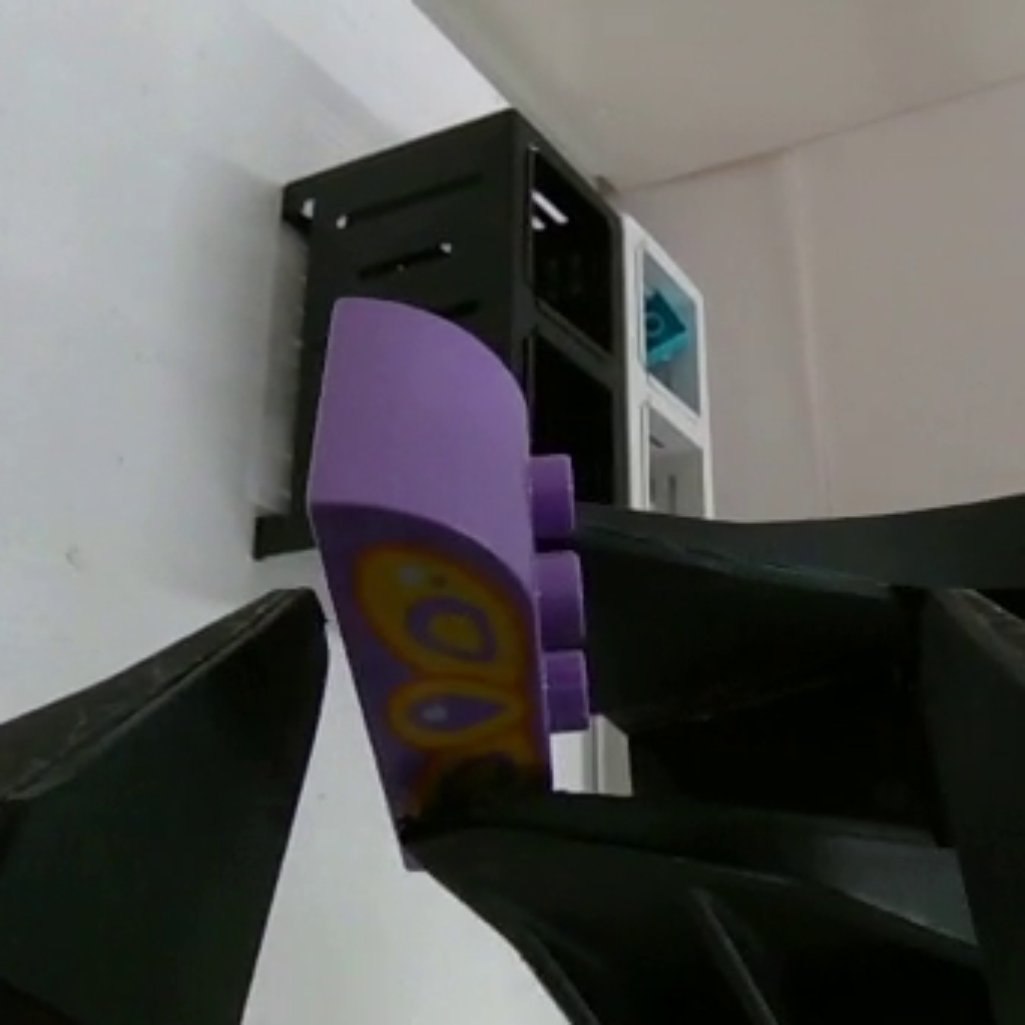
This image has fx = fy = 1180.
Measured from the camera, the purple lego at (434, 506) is 10.7cm away.
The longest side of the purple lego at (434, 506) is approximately 5.3cm.
